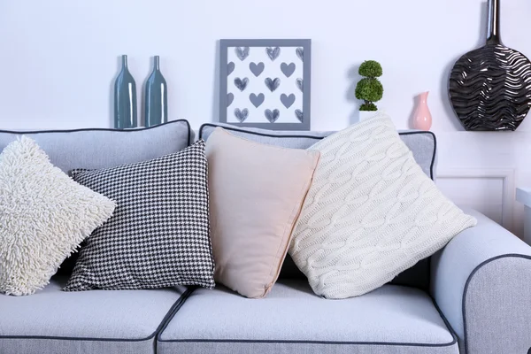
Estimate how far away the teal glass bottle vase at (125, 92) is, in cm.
273.4
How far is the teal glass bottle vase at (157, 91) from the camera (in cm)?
272.9
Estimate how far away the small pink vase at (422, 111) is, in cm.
264.1
